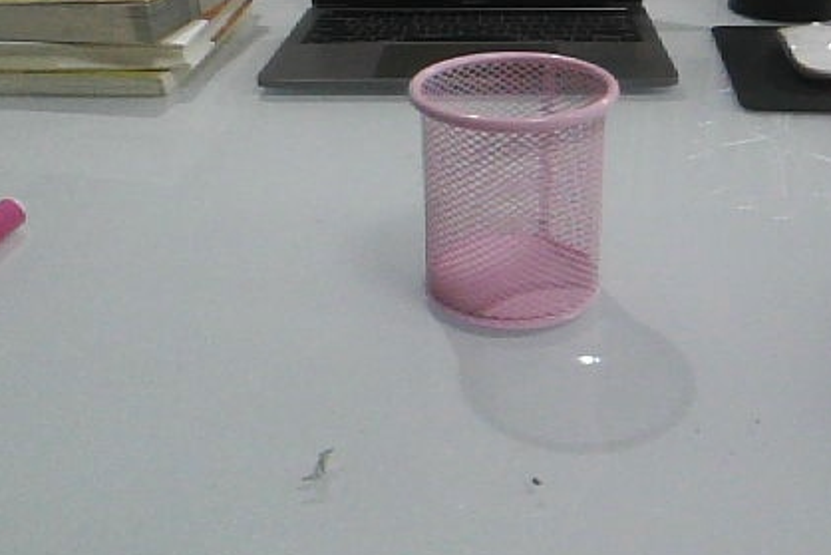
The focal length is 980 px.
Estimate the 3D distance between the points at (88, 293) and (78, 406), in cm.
9.2
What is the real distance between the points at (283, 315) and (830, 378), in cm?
23.6
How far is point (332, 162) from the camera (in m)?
0.600
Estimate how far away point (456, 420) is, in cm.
37.2
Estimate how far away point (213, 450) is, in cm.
35.7
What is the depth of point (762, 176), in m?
0.574
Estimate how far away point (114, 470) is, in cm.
34.7
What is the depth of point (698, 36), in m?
0.831
